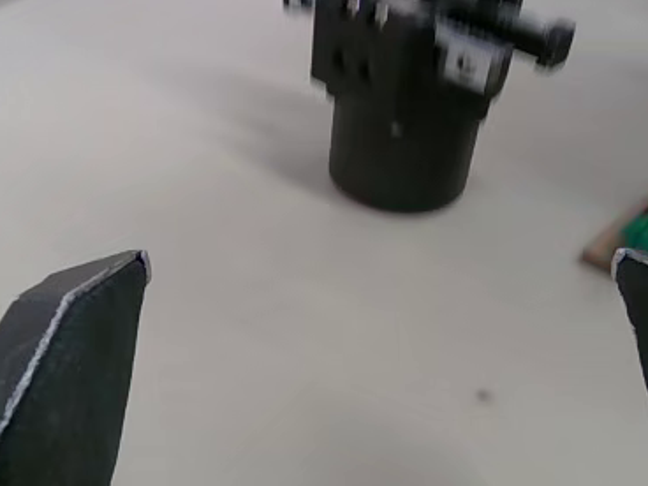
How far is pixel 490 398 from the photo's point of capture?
16.8cm

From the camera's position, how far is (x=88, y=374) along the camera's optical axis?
0.08m

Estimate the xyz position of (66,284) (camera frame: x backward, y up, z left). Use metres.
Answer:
(-0.080, -0.005, 0.030)

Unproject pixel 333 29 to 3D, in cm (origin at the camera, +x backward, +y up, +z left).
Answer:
(-20.8, 6.4, -0.3)

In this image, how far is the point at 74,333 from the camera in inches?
2.90

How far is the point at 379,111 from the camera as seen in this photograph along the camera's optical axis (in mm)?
209

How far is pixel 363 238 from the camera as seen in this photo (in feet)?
0.74

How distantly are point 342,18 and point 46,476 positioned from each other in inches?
6.57

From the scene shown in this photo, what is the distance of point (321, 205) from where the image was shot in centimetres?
23.9

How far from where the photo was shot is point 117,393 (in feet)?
0.28

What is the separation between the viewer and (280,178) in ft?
0.82

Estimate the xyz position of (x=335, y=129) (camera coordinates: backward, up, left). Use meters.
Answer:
(-0.232, 0.038, -0.004)

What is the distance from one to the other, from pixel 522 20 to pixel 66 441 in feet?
0.56

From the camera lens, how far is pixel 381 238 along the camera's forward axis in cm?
22.6
